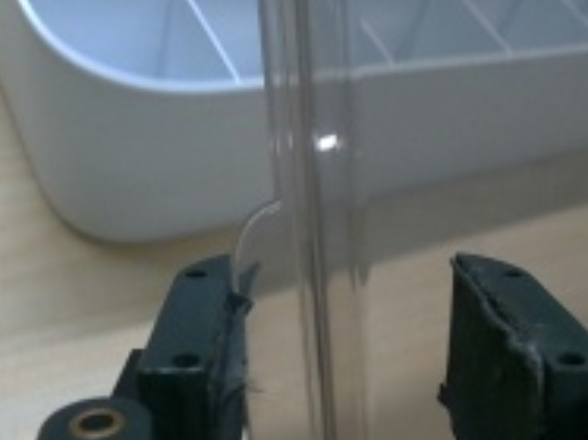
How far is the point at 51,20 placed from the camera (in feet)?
0.751

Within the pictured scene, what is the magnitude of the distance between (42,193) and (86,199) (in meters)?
0.033

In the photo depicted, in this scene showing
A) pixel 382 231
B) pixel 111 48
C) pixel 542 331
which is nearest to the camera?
pixel 542 331

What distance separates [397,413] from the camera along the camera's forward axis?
194 mm

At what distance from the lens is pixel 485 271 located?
3.94 inches

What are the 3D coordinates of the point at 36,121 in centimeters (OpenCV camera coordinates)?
(-7.8, -3.0, 20.8)

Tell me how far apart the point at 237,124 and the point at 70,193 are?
0.198 feet

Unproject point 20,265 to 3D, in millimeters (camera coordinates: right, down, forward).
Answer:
(-88, 15, 219)

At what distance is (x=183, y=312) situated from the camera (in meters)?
0.087

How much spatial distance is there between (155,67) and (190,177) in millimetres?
64

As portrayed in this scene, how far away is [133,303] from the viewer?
223 mm

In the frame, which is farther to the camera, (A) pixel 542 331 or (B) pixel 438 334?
(B) pixel 438 334

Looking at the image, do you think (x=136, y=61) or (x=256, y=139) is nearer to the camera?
(x=256, y=139)

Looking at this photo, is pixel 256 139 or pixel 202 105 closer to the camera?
pixel 202 105

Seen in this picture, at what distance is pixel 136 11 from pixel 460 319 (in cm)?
18.1

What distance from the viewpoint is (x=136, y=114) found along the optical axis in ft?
0.600

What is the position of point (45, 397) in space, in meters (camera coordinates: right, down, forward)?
(-0.072, 0.052, 0.195)

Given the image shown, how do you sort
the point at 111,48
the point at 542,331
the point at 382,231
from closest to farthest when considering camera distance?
the point at 542,331 → the point at 382,231 → the point at 111,48

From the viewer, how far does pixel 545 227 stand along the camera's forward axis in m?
0.226

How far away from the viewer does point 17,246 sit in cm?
22.3

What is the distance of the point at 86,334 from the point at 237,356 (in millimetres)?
134

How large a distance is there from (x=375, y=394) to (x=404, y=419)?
1.1 centimetres

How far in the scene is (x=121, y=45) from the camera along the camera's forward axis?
9.64 inches
